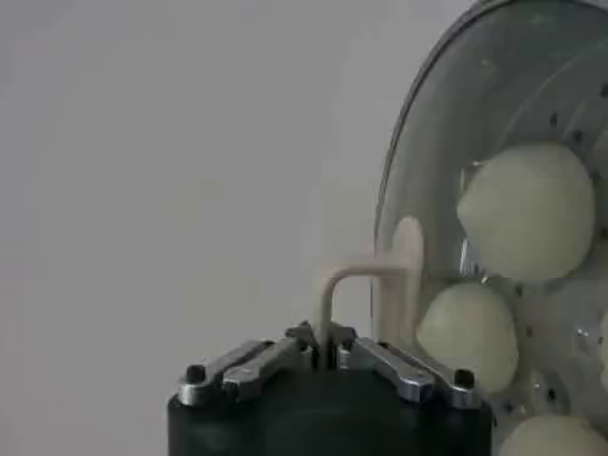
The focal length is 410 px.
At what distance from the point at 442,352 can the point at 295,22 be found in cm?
36.8

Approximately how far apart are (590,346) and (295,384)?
161 mm

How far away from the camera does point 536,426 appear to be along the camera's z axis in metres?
0.204

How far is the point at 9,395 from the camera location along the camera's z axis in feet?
1.548

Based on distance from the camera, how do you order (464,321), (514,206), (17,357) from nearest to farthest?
(514,206), (464,321), (17,357)

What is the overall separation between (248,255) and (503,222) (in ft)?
1.064

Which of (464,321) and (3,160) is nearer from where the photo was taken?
(464,321)

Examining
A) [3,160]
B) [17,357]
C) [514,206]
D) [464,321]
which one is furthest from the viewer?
[17,357]

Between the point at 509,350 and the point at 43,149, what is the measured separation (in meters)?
0.473

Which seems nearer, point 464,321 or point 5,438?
point 464,321

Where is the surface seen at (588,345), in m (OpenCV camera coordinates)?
(0.141, 0.058, 0.203)

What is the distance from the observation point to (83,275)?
46.2 centimetres

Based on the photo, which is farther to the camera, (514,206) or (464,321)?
(464,321)

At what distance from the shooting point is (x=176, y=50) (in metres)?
0.435

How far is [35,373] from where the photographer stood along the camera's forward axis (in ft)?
1.551

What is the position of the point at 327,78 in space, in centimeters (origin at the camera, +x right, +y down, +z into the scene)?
(2.6, -16.8, 46.0)

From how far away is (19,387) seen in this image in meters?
0.472

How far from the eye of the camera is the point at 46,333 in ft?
1.532

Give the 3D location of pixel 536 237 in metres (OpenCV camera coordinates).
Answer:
(0.115, 0.005, 0.203)

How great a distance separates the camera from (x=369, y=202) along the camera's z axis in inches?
19.16

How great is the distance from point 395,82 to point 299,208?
7.15 inches

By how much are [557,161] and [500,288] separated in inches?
3.95

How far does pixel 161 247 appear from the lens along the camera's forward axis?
47.1 cm
